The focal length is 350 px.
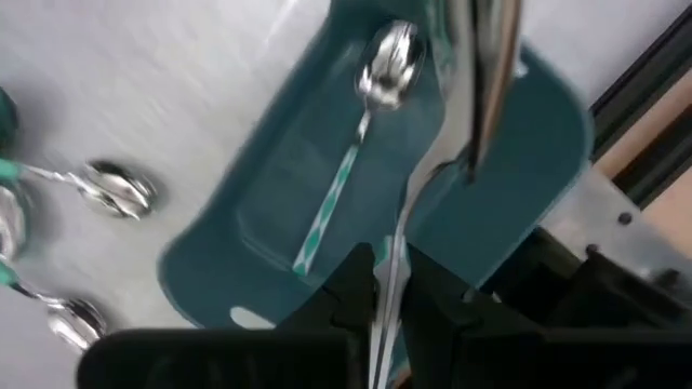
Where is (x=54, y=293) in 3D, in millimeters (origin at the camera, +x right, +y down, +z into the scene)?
(-219, 72, 259)

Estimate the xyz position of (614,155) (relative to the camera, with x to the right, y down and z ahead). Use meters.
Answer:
(0.187, -0.029, 0.241)

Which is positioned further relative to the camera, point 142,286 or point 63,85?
point 142,286

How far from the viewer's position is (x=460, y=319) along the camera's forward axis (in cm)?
6.1

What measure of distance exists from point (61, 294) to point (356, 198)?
233mm

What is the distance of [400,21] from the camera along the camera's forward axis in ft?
0.658

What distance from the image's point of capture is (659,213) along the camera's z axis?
25.9 centimetres

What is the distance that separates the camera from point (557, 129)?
166mm

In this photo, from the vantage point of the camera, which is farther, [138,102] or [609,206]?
[609,206]

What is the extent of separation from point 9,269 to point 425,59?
1.052ft

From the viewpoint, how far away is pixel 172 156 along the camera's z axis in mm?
236

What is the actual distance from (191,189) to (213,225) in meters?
0.036

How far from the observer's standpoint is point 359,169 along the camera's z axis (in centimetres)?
23.8

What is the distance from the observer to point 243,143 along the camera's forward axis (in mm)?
237

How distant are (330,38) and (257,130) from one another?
7.3 centimetres

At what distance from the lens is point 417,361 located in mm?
80

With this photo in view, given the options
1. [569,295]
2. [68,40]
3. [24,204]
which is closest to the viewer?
[569,295]

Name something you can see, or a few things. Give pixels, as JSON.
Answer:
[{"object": "thin silver utensil", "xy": [422, 171]}]
